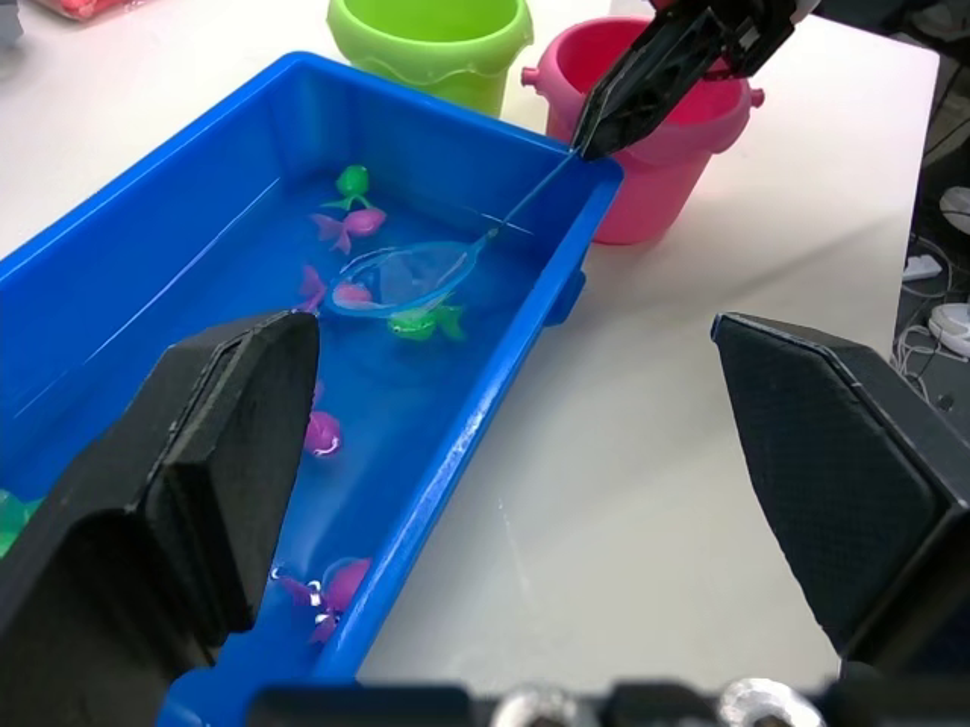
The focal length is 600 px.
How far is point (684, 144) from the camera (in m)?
0.28
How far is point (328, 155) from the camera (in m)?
0.34
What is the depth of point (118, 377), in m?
0.27
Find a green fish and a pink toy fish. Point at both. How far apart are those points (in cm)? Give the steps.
Green fish: pixel (355, 180), depth ≈ 34.4 cm
Pink toy fish: pixel (361, 223), depth ≈ 33.7 cm
Difference across the image ≈ 2.7 cm
Depth difference = 34.4 - 33.7 = 0.7 cm
Distance = √(difference across the image² + depth difference²) = √(2.7² + 0.7²) = 2.8 cm
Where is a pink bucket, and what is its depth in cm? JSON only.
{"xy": [664, 165], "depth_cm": 29.7}
